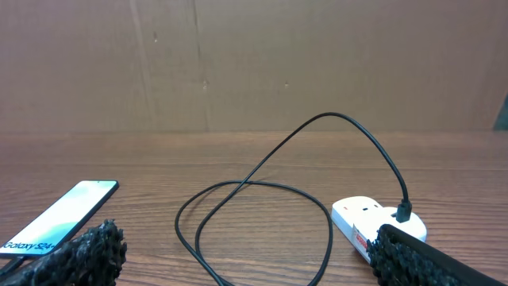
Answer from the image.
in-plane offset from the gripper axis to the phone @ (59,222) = 0.274 metres left / 0.183 metres down
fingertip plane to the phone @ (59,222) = 0.207 metres
